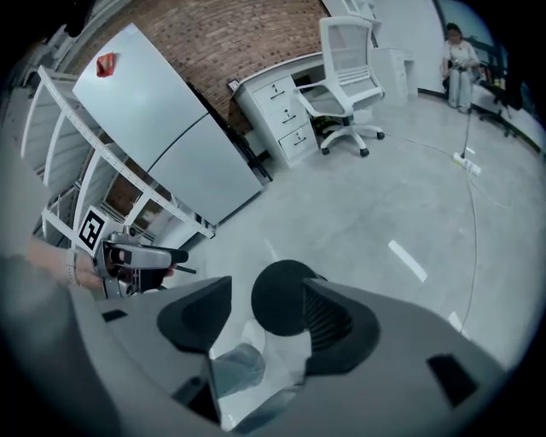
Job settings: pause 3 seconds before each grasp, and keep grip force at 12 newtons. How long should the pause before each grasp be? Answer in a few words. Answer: 3 seconds
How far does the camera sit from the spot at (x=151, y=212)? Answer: 121.0cm
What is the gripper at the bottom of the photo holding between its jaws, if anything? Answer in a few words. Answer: Nothing visible
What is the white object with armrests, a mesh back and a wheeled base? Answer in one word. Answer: Chair
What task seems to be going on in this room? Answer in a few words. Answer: Unclear; perhaps moving hand-held grippers around
